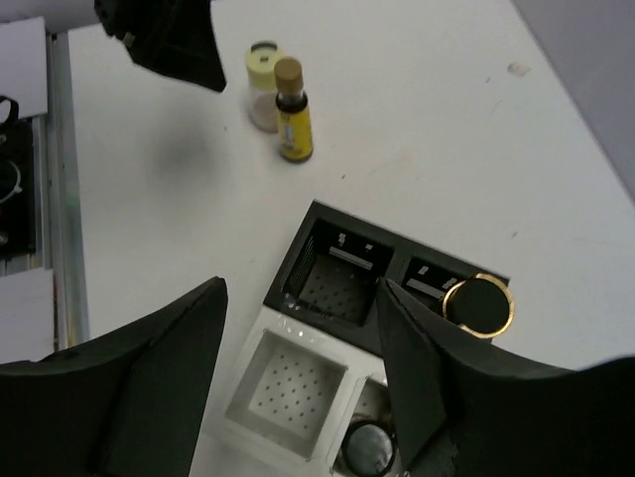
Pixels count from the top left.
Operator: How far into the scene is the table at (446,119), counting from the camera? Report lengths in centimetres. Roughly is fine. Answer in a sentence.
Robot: The table at (446,119) is at a depth of 54 centimetres.
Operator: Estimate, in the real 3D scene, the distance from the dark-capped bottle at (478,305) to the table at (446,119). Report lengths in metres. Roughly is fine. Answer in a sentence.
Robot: In the real scene, the dark-capped bottle at (478,305) and the table at (446,119) are separated by 0.36 metres, point to point.
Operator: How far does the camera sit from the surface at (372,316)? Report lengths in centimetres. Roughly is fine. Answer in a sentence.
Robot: Along the camera's viewing axis, the surface at (372,316) is 33 centimetres out.
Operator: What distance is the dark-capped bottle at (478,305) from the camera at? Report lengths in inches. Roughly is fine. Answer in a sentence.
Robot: The distance between the lens and the dark-capped bottle at (478,305) is 10 inches.
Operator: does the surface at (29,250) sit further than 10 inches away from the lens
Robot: yep
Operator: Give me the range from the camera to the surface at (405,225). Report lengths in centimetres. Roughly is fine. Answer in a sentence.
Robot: The surface at (405,225) appears at a camera distance of 49 centimetres.
